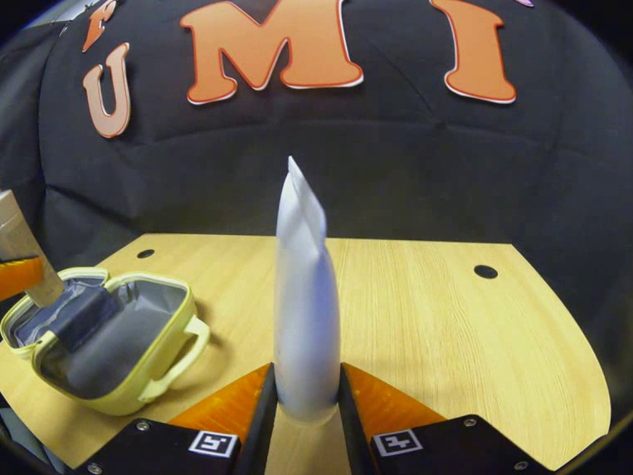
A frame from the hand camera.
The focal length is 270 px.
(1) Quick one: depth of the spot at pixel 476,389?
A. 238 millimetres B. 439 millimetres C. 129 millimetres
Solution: A.
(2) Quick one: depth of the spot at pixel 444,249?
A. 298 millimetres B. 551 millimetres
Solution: B.
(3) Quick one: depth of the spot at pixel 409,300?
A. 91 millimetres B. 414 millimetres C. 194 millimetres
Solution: B.
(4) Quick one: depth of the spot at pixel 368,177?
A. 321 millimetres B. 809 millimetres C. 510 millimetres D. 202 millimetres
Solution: C.
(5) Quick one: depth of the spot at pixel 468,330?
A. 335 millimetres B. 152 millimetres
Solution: A.
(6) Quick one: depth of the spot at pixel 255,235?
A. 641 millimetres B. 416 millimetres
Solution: A.
